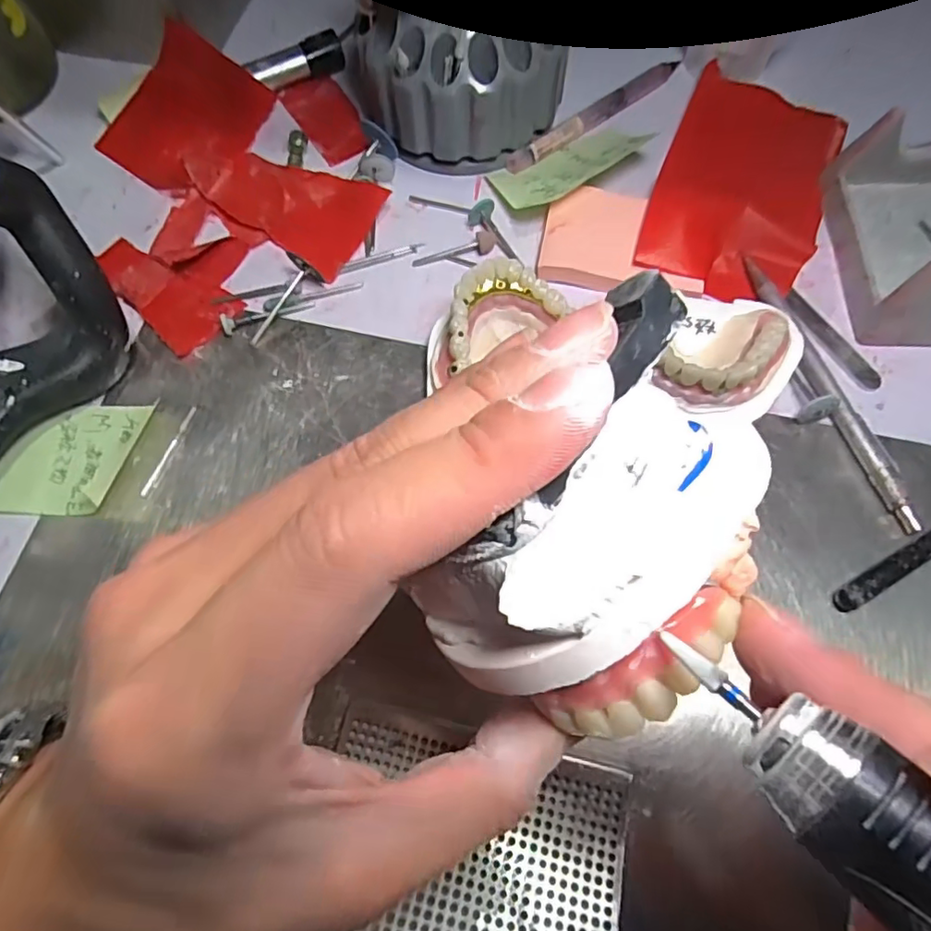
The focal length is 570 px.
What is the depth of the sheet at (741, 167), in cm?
28.5
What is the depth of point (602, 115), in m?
0.303
